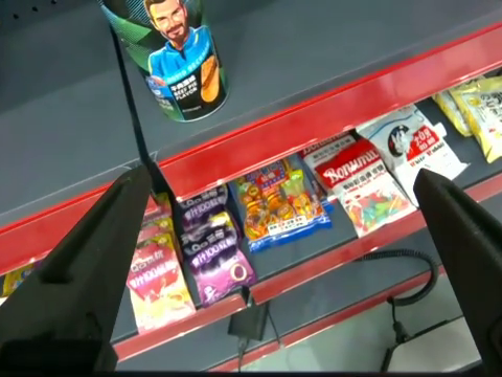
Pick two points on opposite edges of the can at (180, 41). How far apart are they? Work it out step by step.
Physical span ≈ 5.8 cm
Opposite edges: (138, 66), (207, 26)
Span in pixels = √((207 − 138)² + (66 − 26)²) = 80 px
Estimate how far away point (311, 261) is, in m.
0.643
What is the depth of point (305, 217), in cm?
64.6
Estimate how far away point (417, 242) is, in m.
1.020
